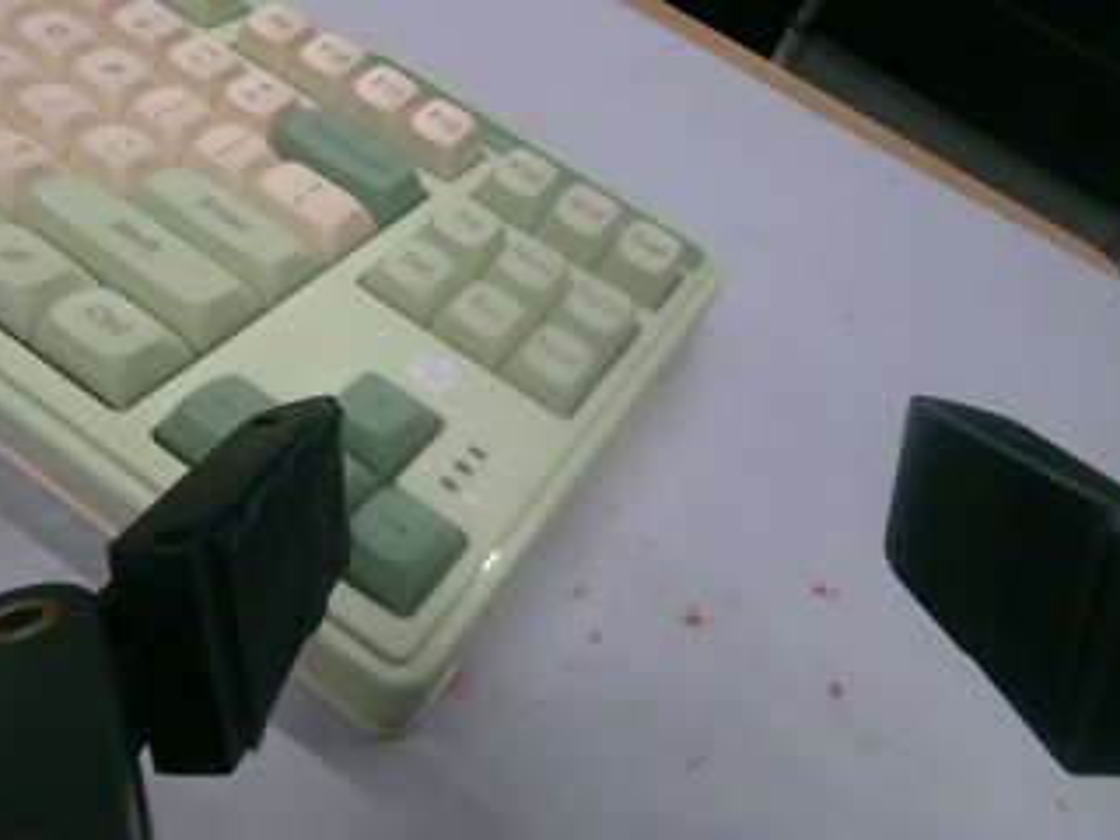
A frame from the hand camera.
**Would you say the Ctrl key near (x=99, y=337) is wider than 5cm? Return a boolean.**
False

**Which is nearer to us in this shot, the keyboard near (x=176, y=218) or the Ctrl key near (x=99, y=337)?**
The Ctrl key.

